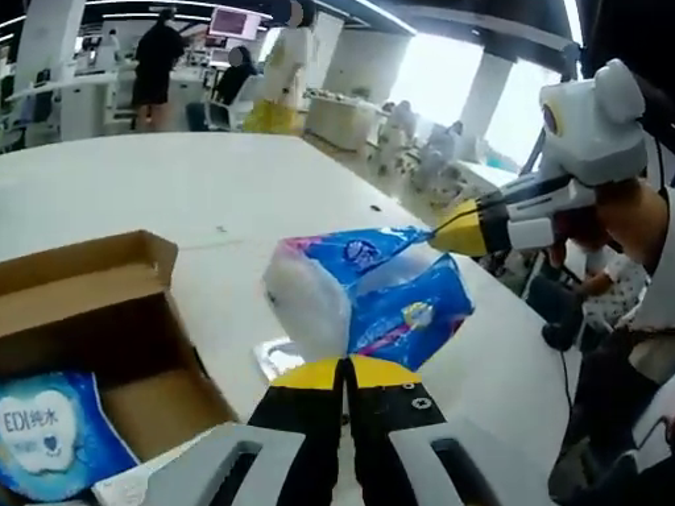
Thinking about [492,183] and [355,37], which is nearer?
[492,183]

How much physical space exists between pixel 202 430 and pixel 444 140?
3822mm

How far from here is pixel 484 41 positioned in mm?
3083

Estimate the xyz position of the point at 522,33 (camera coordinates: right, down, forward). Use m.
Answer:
(2.495, -2.919, 2.211)

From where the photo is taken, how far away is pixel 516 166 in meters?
3.232

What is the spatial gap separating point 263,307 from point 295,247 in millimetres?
214

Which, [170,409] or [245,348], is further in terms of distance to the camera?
[245,348]

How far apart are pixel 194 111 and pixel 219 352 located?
2.719 metres

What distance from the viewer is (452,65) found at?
374.2 centimetres

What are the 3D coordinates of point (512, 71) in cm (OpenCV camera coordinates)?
(278.5, -284.9, 307.3)

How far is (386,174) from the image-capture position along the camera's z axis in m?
3.642

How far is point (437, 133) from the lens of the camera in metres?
3.487

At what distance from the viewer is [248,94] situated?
2190mm

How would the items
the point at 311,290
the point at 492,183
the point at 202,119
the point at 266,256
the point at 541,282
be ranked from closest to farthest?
the point at 311,290 < the point at 266,256 < the point at 541,282 < the point at 492,183 < the point at 202,119

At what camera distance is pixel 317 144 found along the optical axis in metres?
3.834

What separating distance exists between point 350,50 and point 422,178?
376.2 centimetres

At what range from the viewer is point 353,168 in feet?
11.340

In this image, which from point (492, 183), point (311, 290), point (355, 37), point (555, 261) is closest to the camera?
point (311, 290)

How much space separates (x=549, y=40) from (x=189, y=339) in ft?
14.153

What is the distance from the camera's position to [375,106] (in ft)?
12.709

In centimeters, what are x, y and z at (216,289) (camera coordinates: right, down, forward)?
(-15.4, 4.8, 33.0)

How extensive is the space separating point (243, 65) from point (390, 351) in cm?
269.8
